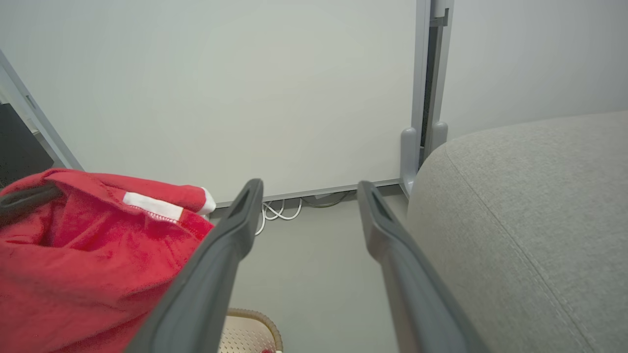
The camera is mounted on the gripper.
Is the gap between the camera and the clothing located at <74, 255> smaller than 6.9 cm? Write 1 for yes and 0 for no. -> 0
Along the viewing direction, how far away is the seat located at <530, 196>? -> About 23 cm
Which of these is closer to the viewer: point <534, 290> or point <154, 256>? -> Point <154, 256>
